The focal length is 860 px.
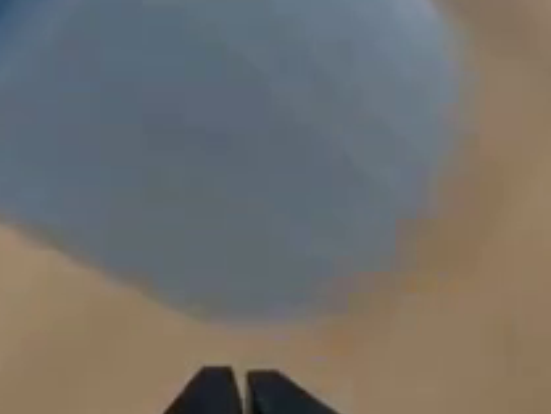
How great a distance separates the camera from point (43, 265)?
0.267 meters

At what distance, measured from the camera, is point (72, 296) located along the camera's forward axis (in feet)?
0.850

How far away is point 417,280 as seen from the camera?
220 mm

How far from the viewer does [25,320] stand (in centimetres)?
26.4

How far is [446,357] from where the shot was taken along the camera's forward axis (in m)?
0.212

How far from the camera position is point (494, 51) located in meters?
0.228

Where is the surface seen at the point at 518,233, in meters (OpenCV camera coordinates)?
(0.058, 0.007, 0.214)

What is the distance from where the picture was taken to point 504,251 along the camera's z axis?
214mm

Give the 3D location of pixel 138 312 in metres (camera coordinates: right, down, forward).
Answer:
(-0.041, 0.031, 0.249)

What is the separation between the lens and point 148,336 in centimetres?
24.5

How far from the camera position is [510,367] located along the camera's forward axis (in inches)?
8.10
